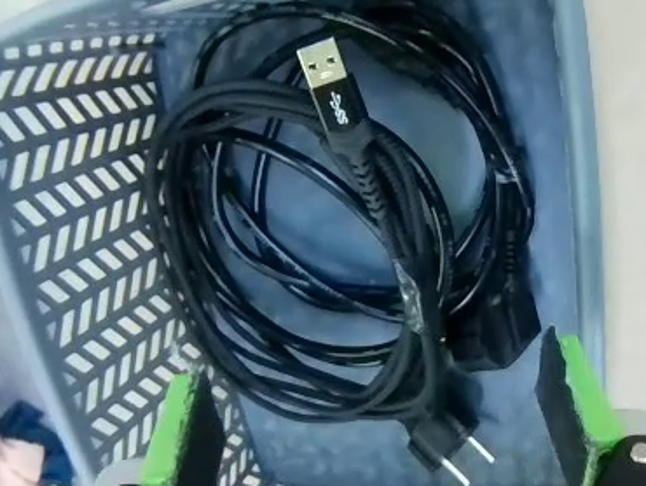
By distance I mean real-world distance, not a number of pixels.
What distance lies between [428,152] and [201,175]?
0.378 ft

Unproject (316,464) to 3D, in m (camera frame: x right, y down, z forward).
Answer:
(-0.006, 0.139, 0.383)

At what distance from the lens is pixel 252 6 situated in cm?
25.9

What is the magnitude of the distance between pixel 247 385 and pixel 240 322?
34 millimetres

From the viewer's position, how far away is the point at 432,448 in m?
0.319

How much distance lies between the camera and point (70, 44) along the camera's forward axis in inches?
10.11

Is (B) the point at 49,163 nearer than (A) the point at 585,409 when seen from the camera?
No

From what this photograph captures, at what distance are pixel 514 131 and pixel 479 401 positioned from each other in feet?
0.477

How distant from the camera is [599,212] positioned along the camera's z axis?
5.80 inches

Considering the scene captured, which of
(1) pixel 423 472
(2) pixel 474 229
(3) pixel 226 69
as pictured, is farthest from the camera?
(1) pixel 423 472

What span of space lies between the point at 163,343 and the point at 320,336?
0.279ft

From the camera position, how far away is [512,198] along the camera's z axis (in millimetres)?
260

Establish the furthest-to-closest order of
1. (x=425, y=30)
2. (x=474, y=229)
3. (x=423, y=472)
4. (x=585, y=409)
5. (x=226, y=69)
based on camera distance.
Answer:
1. (x=423, y=472)
2. (x=226, y=69)
3. (x=474, y=229)
4. (x=425, y=30)
5. (x=585, y=409)

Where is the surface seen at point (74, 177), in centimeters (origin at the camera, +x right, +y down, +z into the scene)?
(-11.4, -2.9, 27.3)

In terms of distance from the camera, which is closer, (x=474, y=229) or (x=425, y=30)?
(x=425, y=30)

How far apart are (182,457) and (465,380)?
0.229 metres

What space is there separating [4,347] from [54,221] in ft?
6.783

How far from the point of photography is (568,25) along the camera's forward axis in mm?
131

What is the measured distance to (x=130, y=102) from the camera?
305 millimetres

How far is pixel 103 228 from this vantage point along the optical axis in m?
0.290

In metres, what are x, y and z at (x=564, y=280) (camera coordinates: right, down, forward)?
(0.111, 0.018, 0.278)

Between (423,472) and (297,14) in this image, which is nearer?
(297,14)

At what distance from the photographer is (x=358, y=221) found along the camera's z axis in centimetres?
31.0
